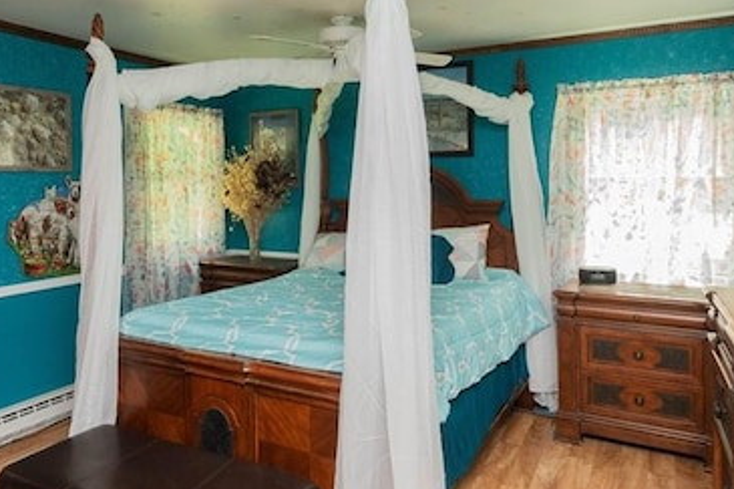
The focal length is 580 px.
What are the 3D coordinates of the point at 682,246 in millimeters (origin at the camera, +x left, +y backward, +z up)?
(-1910, -3682, -5)

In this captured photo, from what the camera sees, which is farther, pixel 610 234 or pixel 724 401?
pixel 610 234

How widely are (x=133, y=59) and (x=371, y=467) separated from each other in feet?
11.5

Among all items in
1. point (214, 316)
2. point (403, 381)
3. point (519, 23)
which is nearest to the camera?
point (403, 381)

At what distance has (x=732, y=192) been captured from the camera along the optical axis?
3544 mm

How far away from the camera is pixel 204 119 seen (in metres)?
4.60

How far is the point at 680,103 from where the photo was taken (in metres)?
3.61

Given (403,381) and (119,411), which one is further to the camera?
(119,411)

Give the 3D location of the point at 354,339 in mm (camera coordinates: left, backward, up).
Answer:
(44, -1902, -303)

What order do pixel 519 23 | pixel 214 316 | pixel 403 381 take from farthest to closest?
1. pixel 519 23
2. pixel 214 316
3. pixel 403 381

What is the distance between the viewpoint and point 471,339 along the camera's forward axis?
2.74 m

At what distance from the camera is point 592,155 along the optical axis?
3850 mm

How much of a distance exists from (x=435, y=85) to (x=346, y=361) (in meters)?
1.95

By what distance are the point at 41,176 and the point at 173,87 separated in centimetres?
163

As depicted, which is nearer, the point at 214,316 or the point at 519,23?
the point at 214,316

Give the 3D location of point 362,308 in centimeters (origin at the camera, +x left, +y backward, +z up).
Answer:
(2, -190, -21)

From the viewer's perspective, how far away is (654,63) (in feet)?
12.1

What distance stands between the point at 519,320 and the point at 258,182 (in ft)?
7.44

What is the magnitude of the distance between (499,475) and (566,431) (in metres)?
0.65

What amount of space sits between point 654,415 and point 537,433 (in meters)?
0.65

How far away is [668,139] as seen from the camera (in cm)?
366

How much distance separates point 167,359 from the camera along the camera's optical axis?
2.56m

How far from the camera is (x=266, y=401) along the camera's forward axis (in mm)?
2352
